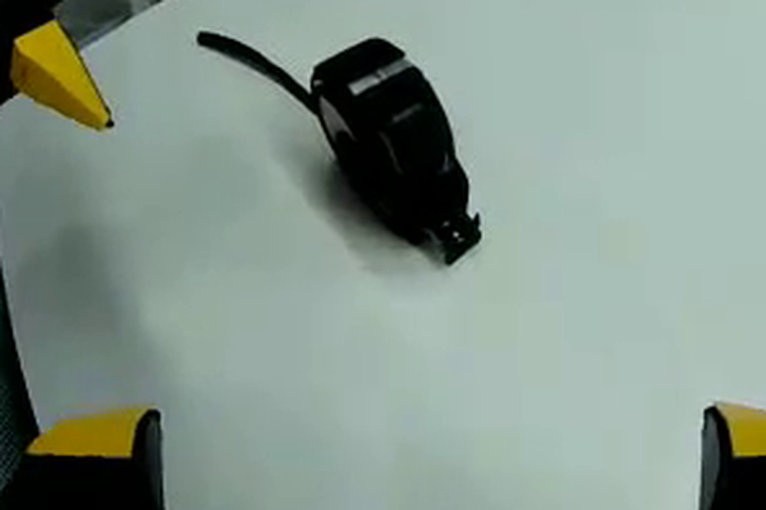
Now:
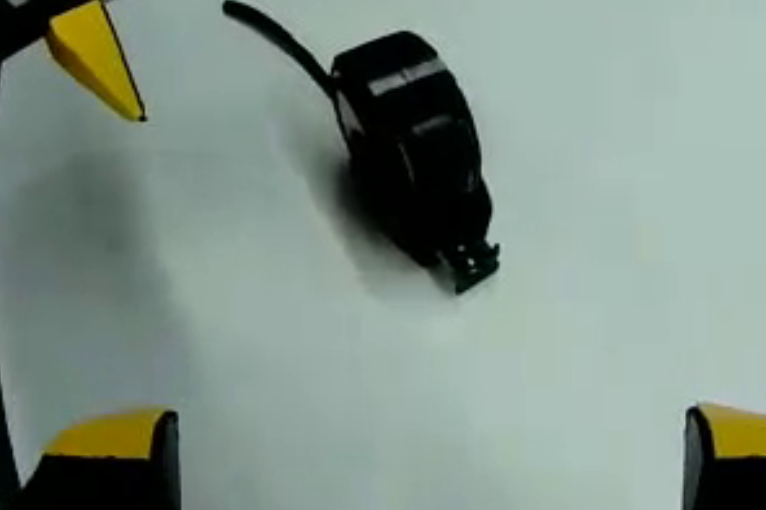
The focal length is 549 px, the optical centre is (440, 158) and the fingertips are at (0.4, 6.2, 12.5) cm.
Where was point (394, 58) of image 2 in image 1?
[368, 61]
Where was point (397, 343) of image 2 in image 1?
[394, 319]
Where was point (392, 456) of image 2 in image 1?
[391, 435]
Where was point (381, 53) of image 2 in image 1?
[355, 58]
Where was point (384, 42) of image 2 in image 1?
[357, 49]
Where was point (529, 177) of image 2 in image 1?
[505, 167]
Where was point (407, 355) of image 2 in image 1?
[404, 331]
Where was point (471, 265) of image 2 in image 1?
[457, 237]
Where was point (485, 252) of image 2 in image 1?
[467, 224]
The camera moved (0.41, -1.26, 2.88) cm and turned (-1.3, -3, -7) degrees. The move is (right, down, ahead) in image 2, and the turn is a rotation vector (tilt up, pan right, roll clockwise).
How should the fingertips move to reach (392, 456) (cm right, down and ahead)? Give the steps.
In image 1: (391, 435)
Lens distortion: too large to triangulate
Depth by eye: about 20.0 cm
Right of the camera: about -2.0 cm
Down from the camera: about 12.2 cm
Offset = (right, down, depth) - fingertips = (-2.0, 12.2, 20.0) - (0.4, 6.2, 12.5) = (-2.4, 6.0, 7.5) cm
Between the fingers? no
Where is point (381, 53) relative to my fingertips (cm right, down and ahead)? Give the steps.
In image 1: (355, 58)
Lens distortion: small
With the camera's turn undone = (355, 58) rotated by (1.3, 3, 7) degrees = (397, 38)
Parallax in x = 397 - 381 = 16 px
Pixels from centre = 397 - 440 = -43 px
Depth = (focal length * move right - pixels from centre * move ahead) / parallax = (549 * 0.41 - (-43) * 2.88) / 16 = (225.09 - (-123.84)) / 16 = 348.93 / 16 = 21.8 cm
Right of the camera = (x - centre x) * depth / focal length = (381 - 440) * 21.8 / 549 = -2.3 cm
Down from the camera = (y - centre y) * depth / focal length = (53 - 158) * 21.8 / 549 = -4.2 cm
Offset = (right, down, depth) - fingertips = (-2.3, -4.2, 21.8) - (0.4, 6.2, 12.5) = (-2.7, -10.4, 9.3) cm
Between the fingers? no
